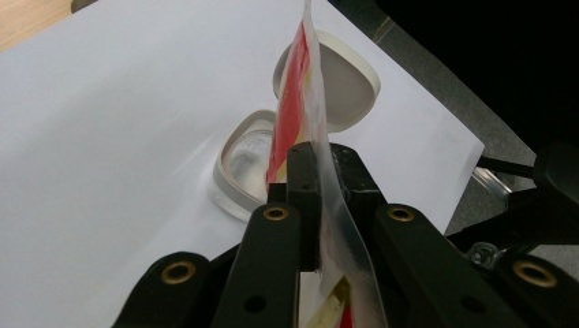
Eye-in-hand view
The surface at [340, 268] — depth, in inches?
3.2 inches
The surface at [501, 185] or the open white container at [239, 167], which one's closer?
the open white container at [239, 167]
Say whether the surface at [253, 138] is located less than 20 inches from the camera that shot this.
yes
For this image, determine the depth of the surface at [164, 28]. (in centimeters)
34.9 centimeters
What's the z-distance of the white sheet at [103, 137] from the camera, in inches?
11.6 inches
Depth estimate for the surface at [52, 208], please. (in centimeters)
26.4 centimeters
